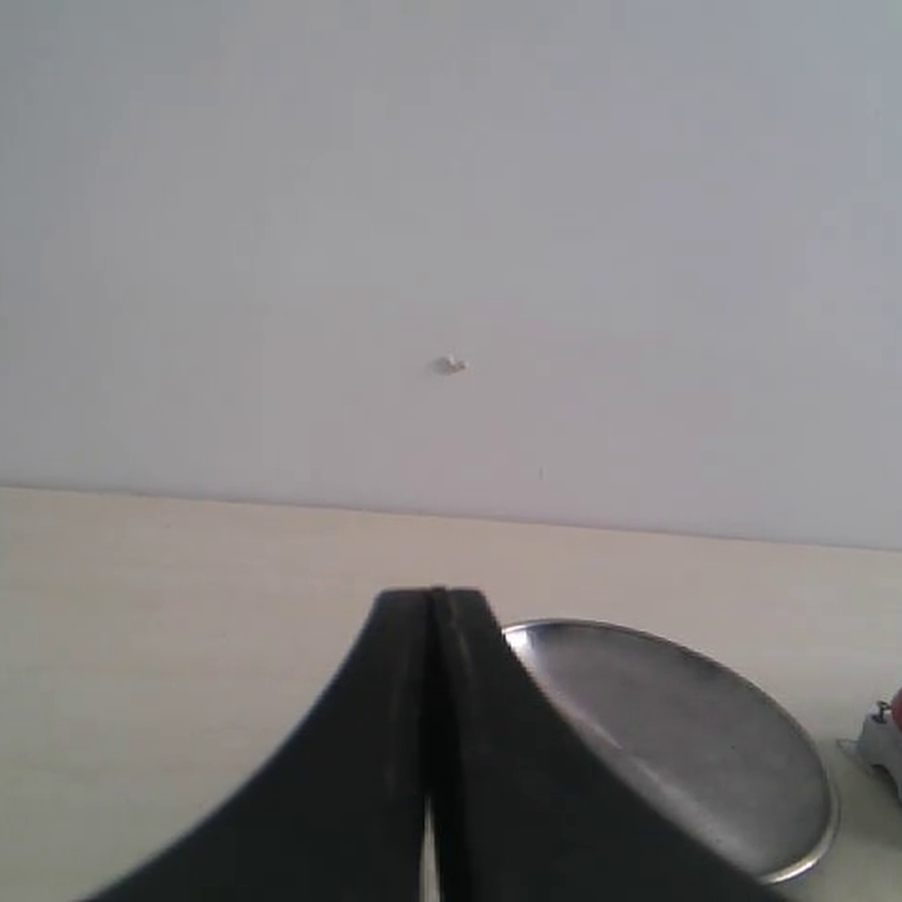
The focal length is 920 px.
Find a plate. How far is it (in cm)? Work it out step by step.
Position in the image: (684, 724)
Edges: (548, 620), (827, 843)
Apparent span = √((827 − 548)² + (843 − 620)²) = 357 px
True span ≈ 18.3 cm
Depth = focal length × true span / apparent span = 920 × 18.3 / 357 = 47.2 cm
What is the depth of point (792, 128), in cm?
65.3
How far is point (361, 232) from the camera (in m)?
0.638
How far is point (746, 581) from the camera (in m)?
0.705
